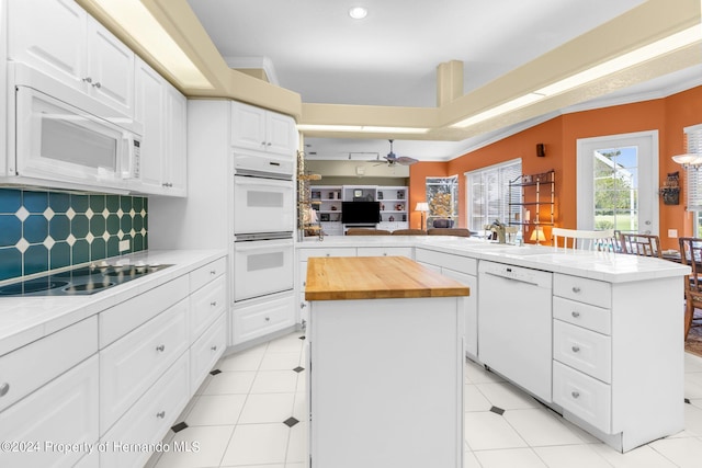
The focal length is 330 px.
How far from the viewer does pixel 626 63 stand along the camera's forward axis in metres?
2.36

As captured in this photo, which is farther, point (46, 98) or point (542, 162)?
point (542, 162)

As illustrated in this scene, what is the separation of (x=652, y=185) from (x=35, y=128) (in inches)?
250

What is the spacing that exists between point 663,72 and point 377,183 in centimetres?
790

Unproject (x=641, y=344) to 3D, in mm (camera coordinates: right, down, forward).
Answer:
(1510, 577, 1717)

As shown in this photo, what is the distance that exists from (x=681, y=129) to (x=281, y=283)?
5347 millimetres

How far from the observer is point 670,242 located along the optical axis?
174 inches

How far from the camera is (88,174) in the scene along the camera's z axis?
62.1 inches

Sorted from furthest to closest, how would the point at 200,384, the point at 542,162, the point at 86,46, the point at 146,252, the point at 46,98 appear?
the point at 542,162
the point at 146,252
the point at 200,384
the point at 86,46
the point at 46,98

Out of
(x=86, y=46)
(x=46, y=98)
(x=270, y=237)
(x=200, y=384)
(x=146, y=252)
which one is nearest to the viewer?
(x=46, y=98)

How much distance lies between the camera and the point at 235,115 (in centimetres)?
292

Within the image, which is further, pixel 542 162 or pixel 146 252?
pixel 542 162

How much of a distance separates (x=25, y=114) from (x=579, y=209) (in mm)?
6024

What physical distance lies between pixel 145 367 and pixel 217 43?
2.94 m

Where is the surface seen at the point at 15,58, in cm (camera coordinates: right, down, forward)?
(-125, -65, 123)

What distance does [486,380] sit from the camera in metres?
2.47

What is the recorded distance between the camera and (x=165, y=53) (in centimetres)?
215

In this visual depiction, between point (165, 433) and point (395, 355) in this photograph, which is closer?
point (395, 355)

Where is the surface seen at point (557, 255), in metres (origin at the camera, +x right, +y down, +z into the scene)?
(1.45, 0.15, 2.31)

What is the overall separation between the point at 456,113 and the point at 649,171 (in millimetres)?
3160

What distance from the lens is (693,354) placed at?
2.88 m

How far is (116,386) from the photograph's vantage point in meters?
1.29

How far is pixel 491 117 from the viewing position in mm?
3623
